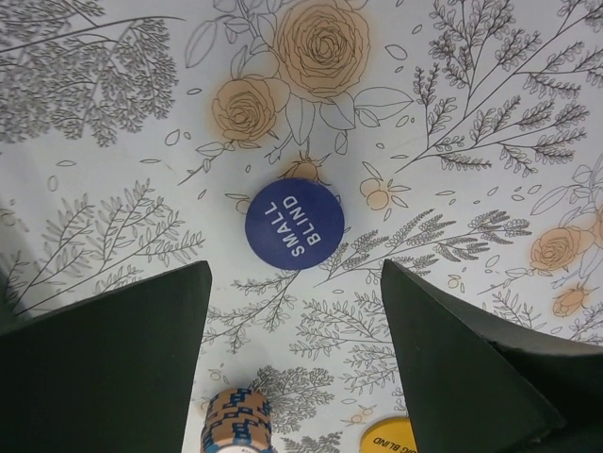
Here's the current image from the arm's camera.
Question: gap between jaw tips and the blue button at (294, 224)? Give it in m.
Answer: 0.035 m

